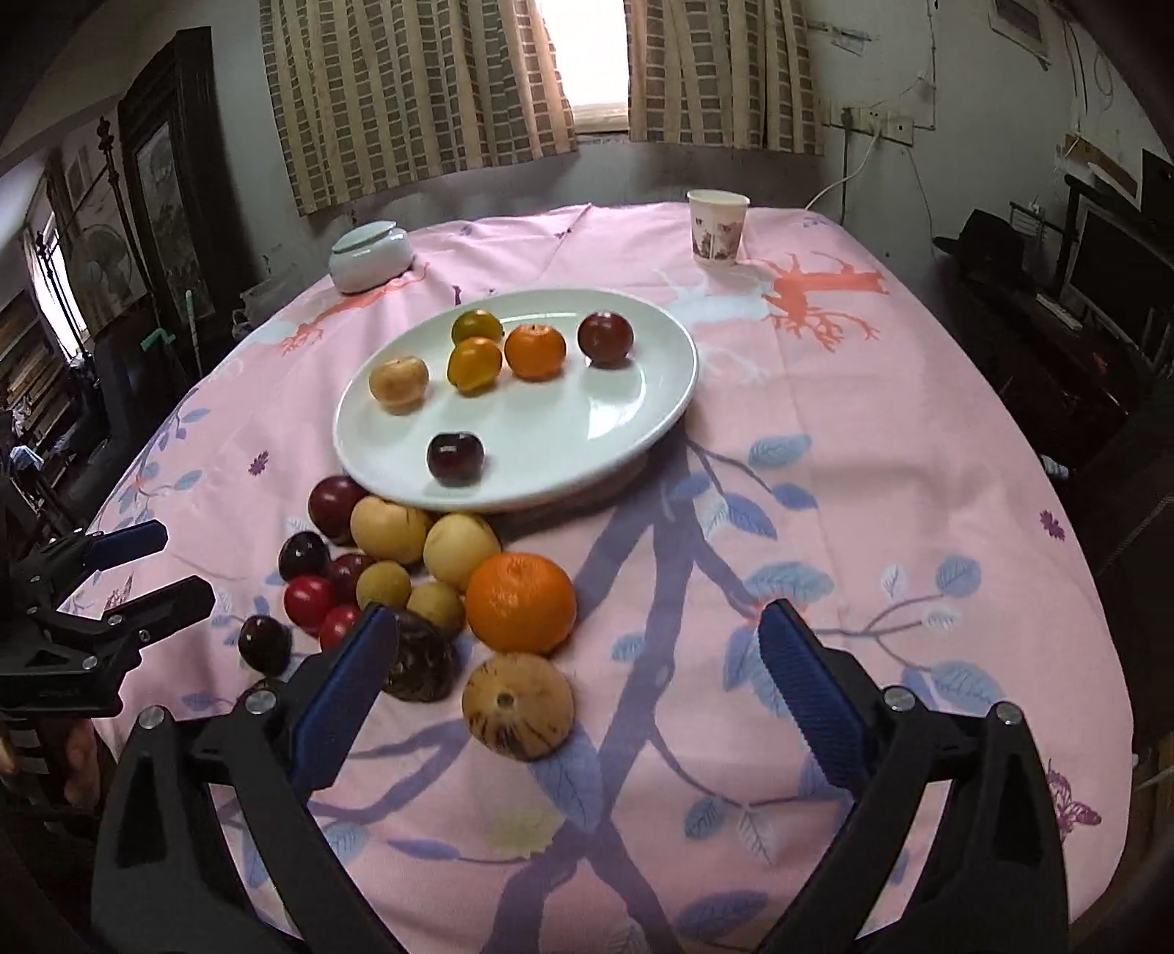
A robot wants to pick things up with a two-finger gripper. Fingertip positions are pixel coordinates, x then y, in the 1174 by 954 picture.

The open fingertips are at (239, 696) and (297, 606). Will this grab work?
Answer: No

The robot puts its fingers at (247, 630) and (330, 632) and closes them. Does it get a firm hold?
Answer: No

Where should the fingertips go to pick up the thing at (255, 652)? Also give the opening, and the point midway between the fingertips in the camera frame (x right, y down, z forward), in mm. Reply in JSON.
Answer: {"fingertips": [[233, 652], [312, 662]], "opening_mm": 67, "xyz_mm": [-168, 96, 187]}

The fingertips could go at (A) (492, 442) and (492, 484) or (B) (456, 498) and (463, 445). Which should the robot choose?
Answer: B

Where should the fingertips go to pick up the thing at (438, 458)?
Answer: [[410, 481], [514, 459]]

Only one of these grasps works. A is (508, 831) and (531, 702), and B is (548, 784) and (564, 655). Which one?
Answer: B

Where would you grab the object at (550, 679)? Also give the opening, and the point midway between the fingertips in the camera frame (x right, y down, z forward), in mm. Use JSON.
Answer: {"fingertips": [[470, 765], [579, 658]], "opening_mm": 64, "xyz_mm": [-22, 92, 161]}

